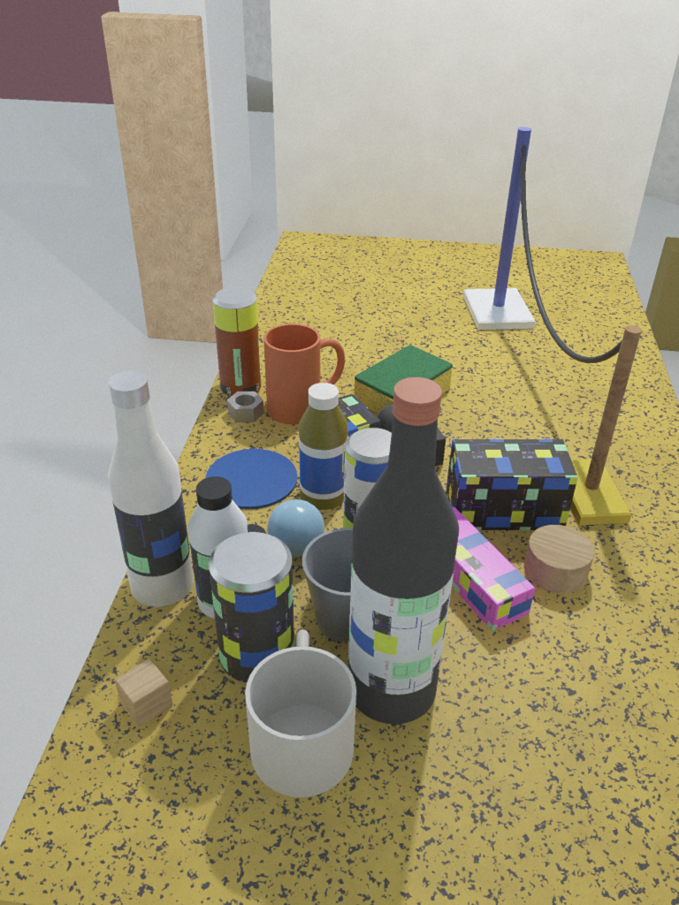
I need to know: is the can at (251, 600) over 100 centimetres from the camera? -> no
From where the camera stands, is the bottle at (147, 498) or the nut at (245, 406) closer? Reply in plain English. -> The bottle, I think.
What's farther from the viewpoint: the spot at pixel (91, 300) or the spot at pixel (461, 481)? Reply in plain English. -> The spot at pixel (91, 300) is deeper.
I'm checking: the spot at pixel (418, 131) further than 60 centimetres from the camera? -> yes
Quick one: depth of the spot at pixel (391, 420)? Reply in plain English. -> It's roughly 94.6 centimetres from the lens.
Find the real distance, not the image one, between the bottle at (147, 498) and the spot at pixel (91, 300). Reply in plain English. -> 249.3 centimetres
